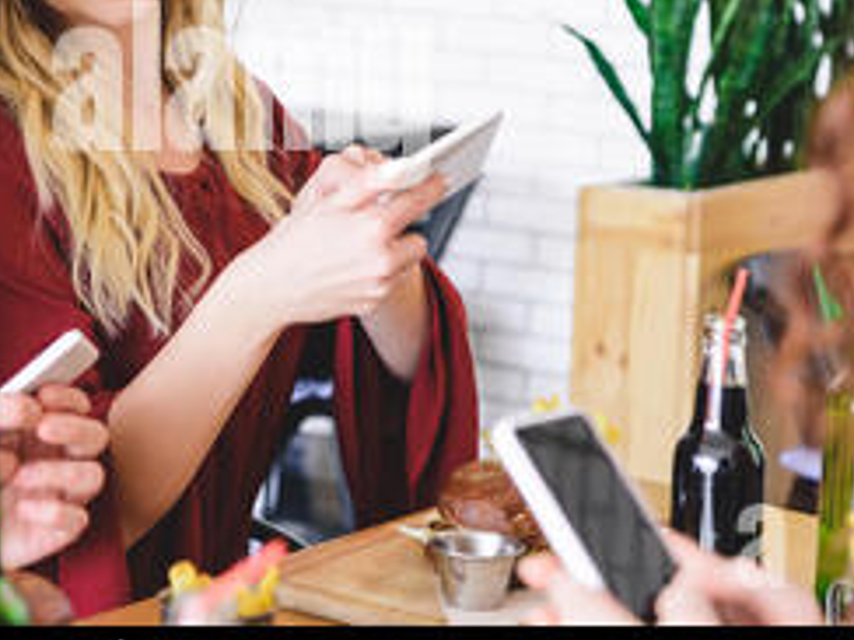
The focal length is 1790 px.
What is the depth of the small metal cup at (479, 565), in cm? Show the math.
Edge pixels: (428, 552), (520, 552)
True size across the line of sight: about 7.2 cm
Size in the image = 520 - 428 = 92 px
Distance = focal length * true size / size in the image = 1790 * 7.2 / 92 = 140.1 cm
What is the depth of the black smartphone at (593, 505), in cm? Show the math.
Edge pixels: (519, 416), (653, 622)
True size across the line of sight: about 16.6 cm
Size in the image = sqrt((653 - 519)^2 + (622 - 416)^2) = 246 px
Distance = focal length * true size / size in the image = 1790 * 16.6 / 246 = 120.8 cm
